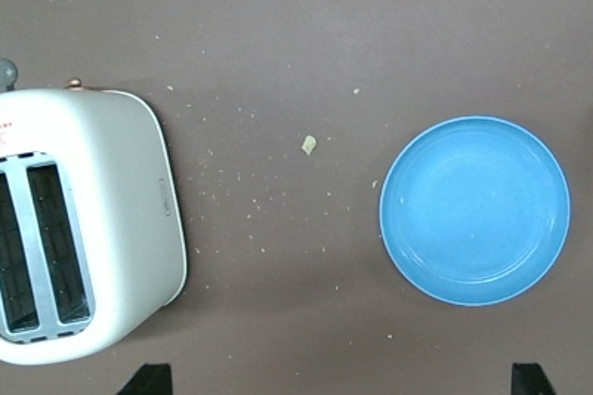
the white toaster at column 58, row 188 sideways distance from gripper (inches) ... left 10.1
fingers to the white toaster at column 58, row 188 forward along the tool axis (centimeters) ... 30.7
